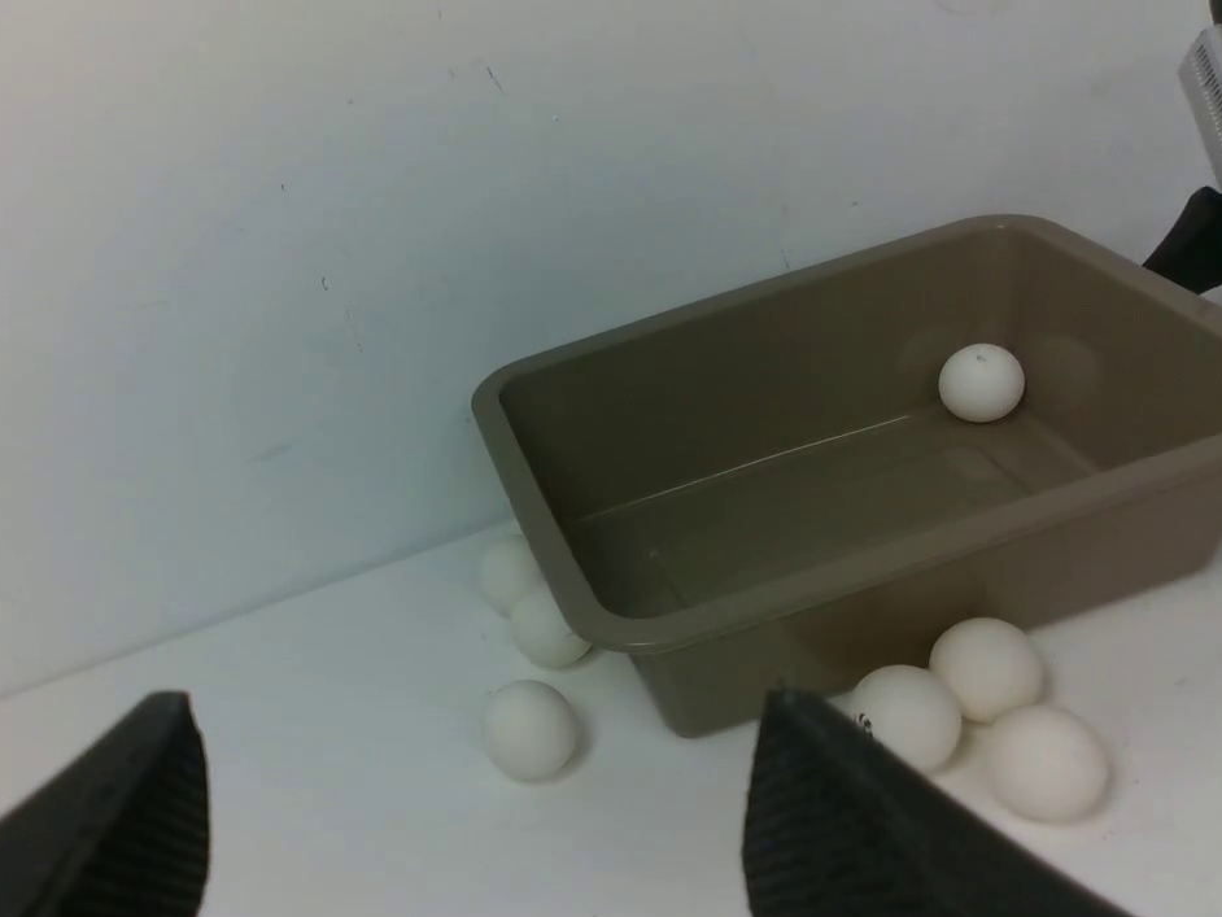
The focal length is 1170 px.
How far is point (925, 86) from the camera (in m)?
0.596
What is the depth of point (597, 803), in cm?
49.8
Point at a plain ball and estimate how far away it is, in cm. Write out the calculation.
Location: (981, 380)
Edge pixels: (981, 344), (981, 422)
Apparent size = 422 - 344 = 78 px
Actual size ~ 4.1 cm
Depth = focal length * actual size / apparent size = 1170 * 4.1 / 78 = 61.5 cm
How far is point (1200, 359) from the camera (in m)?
0.507
